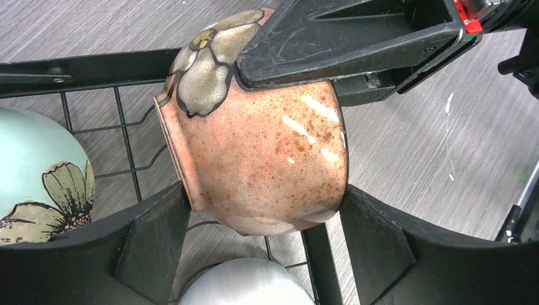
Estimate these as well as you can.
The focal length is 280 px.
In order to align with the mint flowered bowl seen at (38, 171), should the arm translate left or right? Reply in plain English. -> To grasp the mint flowered bowl seen at (38, 171), the jaws have to slide left.
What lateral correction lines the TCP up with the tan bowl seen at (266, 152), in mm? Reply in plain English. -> For the fingers to line up with the tan bowl seen at (266, 152), the hand should shift 2 millimeters right.
